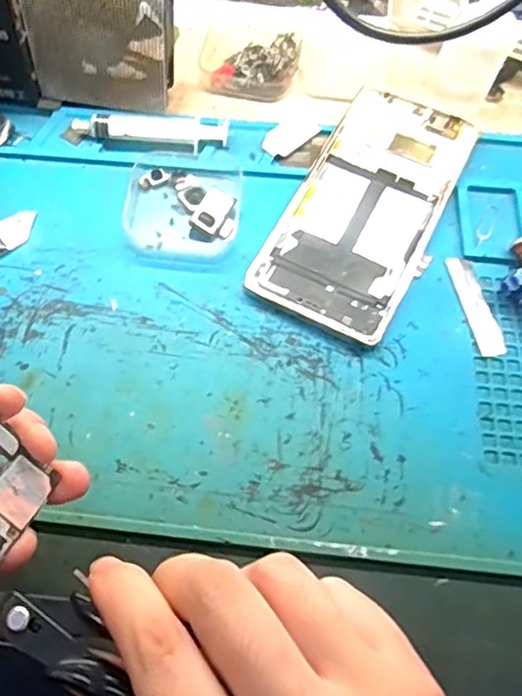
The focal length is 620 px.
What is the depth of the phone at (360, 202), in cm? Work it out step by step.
Edge pixels: (421, 103), (304, 319)
True size across the view ≈ 13.7 cm
Apparent size = √((421 - 304)² + (319 - 103)²) = 246 px
Distance from the camera = focal length · true size / apparent size = 620 · 13.7 / 246 = 34.5 cm
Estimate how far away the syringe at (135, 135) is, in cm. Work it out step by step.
Edge pixels: (69, 126), (228, 138)
True size across the view ≈ 9.6 cm
Apparent size = √((228 - 69)² + (138 - 126)²) = 159 px
Distance from the camera = focal length · true size / apparent size = 620 · 9.6 / 159 = 37.4 cm
